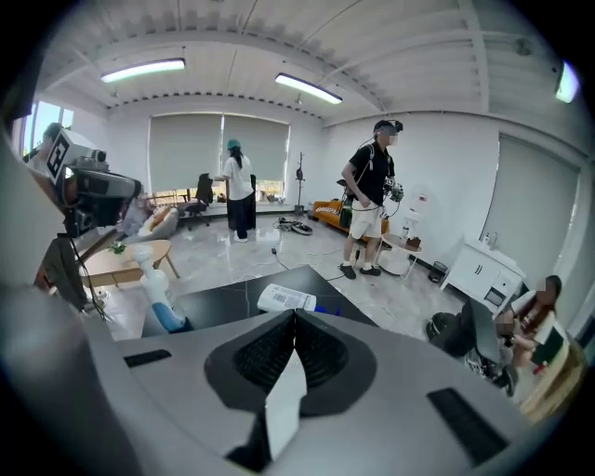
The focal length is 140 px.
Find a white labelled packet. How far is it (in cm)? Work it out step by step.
Location: (286, 298)
Opposite edges: (260, 295), (314, 310)
Apparent size = sqrt((314 - 260)^2 + (310 - 295)^2) = 56 px
Actual size ≈ 11.9 cm
Distance from the camera = focal length * actual size / apparent size = 140 * 11.9 / 56 = 29.8 cm
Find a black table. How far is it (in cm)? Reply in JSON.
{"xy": [224, 296], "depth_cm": 31.5}
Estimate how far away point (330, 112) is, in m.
2.795
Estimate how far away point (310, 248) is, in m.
2.273
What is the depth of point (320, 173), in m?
3.985
